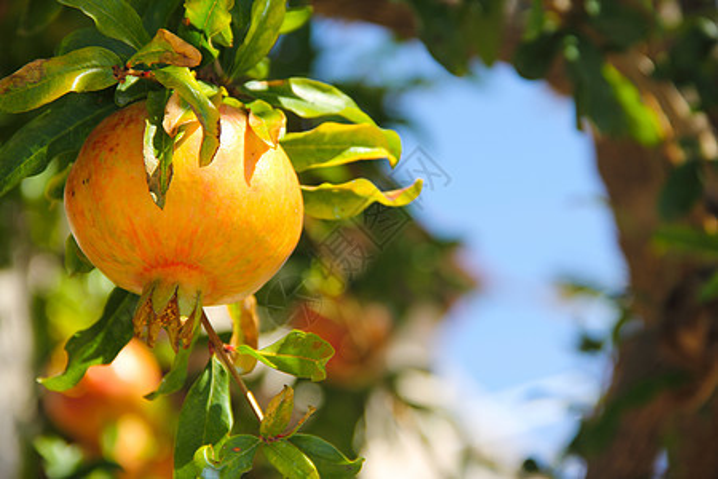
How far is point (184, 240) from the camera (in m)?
0.69
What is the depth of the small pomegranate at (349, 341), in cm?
203.7
